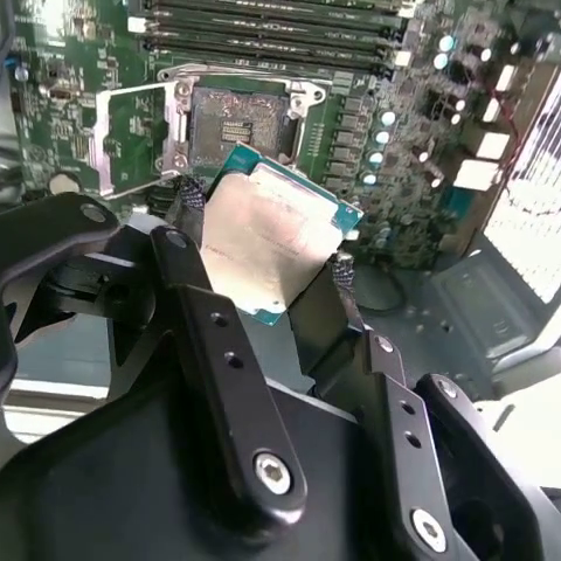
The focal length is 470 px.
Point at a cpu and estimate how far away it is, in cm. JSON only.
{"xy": [274, 240], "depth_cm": 14.4}
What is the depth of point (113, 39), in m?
0.269
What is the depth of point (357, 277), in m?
0.342
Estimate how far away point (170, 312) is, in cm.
9.0
